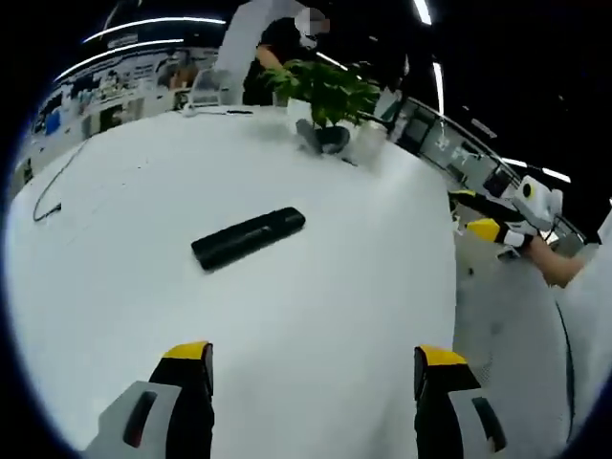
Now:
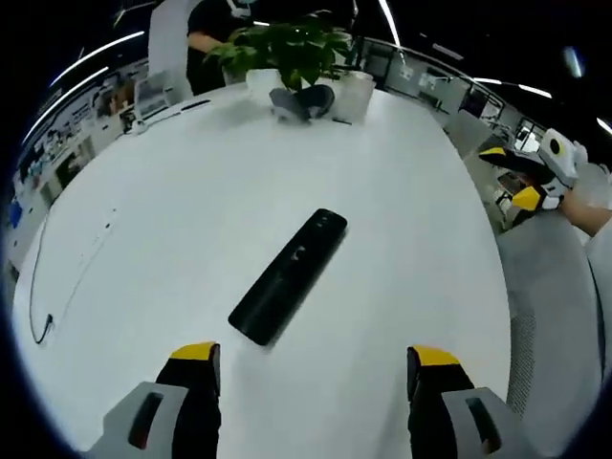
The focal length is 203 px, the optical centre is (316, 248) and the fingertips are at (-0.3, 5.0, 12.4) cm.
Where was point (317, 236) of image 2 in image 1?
[280, 223]
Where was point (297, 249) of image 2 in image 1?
[263, 227]
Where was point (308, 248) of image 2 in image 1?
[269, 227]
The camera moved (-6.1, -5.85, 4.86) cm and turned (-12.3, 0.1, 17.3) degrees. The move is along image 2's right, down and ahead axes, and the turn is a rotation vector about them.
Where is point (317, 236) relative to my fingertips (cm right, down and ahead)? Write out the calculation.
Match in image 1: (280, 223)
Lens distortion: small
Corrected for the turn = (280, 223) rotated by (12.3, -0.1, -17.3) degrees = (265, 190)
Disparity in x = 265 - 317 = -52 px
Pixels from centre = 265 - 316 = -51 px
Depth = (focal length · move right - pixels from centre · move ahead) / disparity = (203 · (-6.1) - (-51) · 4.86) / (-52) = (-1238.3 - (-247.86)) / (-52) = -990.44 / (-52) = 19.0 cm
Right of the camera = (x - centre x) · depth / focal length = (317 - 316) · 19.0 / 203 = 0.1 cm
Down from the camera = (y - centre y) · depth / focal length = (236 - 248) · 19.0 / 203 = -1.1 cm
From the fingertips = (right, down, depth) - fingertips = (0.1, -1.1, 19.0) - (-0.3, 5.0, 12.4) = (0.4, -6.1, 6.6) cm
Between the fingers? no
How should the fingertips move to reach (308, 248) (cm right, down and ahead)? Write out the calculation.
Match in image 1: (269, 227)
Lens distortion: small
Corrected for the turn = (269, 227) rotated by (12.3, -0.1, -17.3) degrees = (256, 198)
Disparity in x = 256 - 308 = -52 px
Pixels from centre = 256 - 316 = -60 px
Depth = (focal length · move right - pixels from centre · move ahead) / disparity = (203 · (-6.1) - (-60) · 4.86) / (-52) = (-1238.3 - (-291.6)) / (-52) = -946.7 / (-52) = 18.2 cm
Right of the camera = (x - centre x) · depth / focal length = (308 - 316) · 18.2 / 203 = -0.7 cm
Down from the camera = (y - centre y) · depth / focal length = (248 - 248) · 18.2 / 203 = 0.0 cm
From the fingertips = (right, down, depth) - fingertips = (-0.7, 0.0, 18.2) - (-0.3, 5.0, 12.4) = (-0.4, -5.0, 5.8) cm
Between the fingers? no
